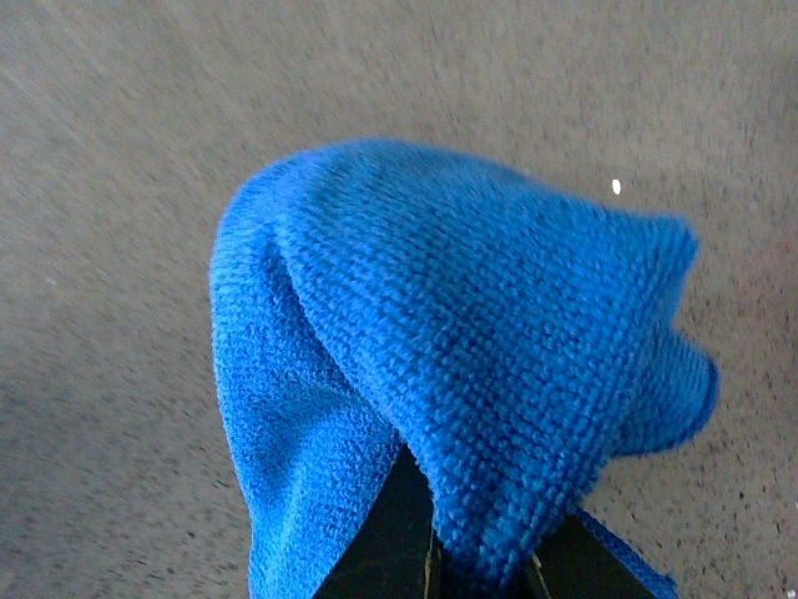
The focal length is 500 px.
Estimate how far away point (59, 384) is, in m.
0.257
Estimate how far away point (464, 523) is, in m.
0.064
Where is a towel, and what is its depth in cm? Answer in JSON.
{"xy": [417, 296], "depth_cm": 7.2}
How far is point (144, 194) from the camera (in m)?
0.290
